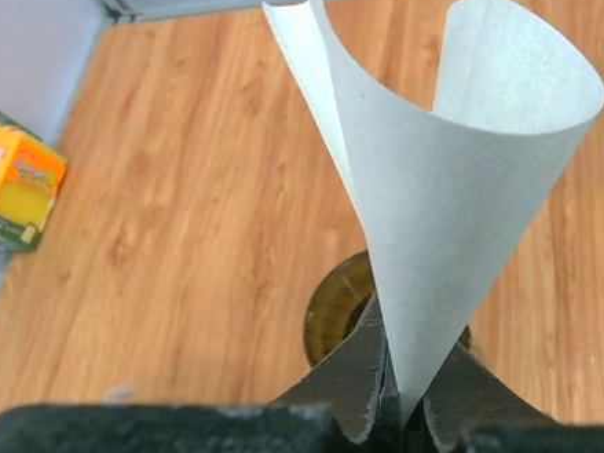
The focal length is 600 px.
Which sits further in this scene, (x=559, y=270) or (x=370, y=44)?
(x=370, y=44)

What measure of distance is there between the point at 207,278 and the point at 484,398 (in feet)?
1.965

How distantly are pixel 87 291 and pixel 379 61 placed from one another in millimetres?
428

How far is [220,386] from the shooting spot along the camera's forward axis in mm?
598

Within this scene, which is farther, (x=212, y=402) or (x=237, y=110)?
(x=237, y=110)

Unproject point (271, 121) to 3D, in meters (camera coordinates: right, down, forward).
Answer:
(-0.033, -0.126, 0.733)

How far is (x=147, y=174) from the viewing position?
76.7cm

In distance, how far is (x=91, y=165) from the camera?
0.810 metres

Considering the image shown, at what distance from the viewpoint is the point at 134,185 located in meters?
0.767

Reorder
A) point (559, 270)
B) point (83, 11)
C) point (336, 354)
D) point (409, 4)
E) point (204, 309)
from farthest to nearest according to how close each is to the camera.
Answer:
point (83, 11), point (409, 4), point (204, 309), point (559, 270), point (336, 354)

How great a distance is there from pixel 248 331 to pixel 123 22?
585 millimetres

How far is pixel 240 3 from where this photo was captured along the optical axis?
0.912 metres

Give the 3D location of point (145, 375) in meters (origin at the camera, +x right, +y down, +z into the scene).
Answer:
(-0.155, 0.150, 0.637)

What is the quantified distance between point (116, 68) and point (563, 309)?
0.688 meters

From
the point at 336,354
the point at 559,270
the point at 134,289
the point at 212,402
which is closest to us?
the point at 336,354

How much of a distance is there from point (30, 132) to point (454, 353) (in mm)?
849

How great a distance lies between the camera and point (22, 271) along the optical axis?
0.769 meters

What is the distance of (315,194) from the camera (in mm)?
660

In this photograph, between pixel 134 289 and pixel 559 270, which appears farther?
pixel 134 289

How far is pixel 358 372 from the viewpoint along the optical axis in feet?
0.295

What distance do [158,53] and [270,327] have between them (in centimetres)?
45.9

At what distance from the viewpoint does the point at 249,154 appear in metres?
0.721

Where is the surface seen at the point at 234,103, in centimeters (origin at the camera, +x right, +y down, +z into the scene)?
(-8.1, -15.3, 77.0)
